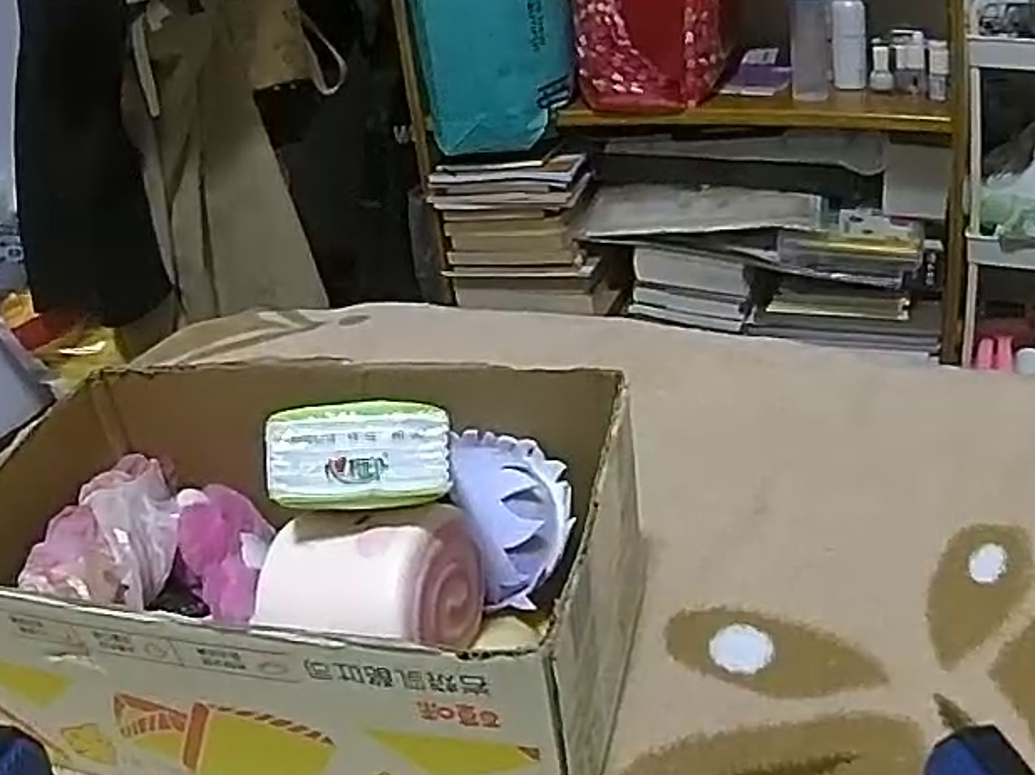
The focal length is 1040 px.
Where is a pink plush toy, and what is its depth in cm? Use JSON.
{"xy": [218, 524], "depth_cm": 41.8}
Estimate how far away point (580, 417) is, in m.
0.39
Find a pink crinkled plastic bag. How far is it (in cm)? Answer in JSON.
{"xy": [106, 546], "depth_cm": 39.1}
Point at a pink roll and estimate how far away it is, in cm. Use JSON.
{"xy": [375, 578], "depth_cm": 29.6}
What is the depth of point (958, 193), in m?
1.08
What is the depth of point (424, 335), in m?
0.72
